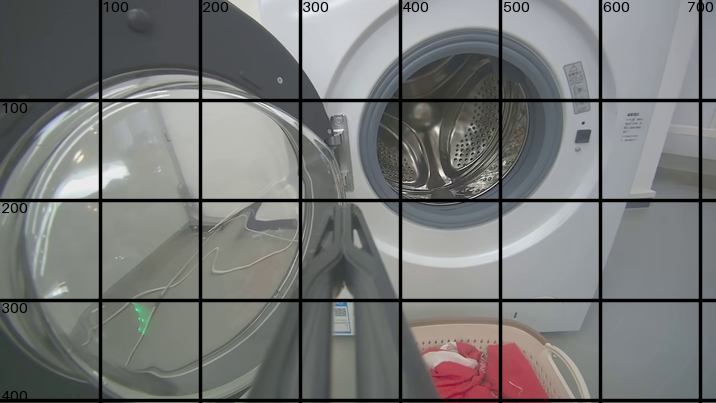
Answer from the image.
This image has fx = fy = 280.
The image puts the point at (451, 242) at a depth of 55.2 cm.
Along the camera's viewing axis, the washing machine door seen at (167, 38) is 22.8 cm out.
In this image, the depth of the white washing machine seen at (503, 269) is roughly 54.8 cm.
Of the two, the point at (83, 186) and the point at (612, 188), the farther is the point at (612, 188).
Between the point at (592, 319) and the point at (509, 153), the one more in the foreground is the point at (509, 153).
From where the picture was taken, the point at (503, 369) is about 49.8 cm away.
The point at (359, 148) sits 49.3 cm from the camera.
